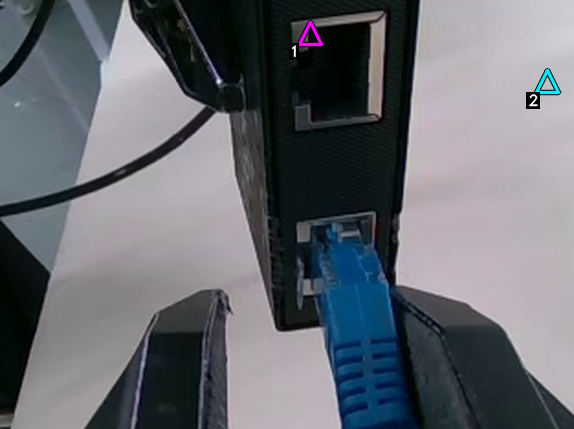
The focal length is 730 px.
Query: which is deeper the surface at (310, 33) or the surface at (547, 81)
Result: the surface at (547, 81)
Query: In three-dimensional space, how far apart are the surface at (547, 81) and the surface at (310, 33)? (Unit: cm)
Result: 27.4 cm
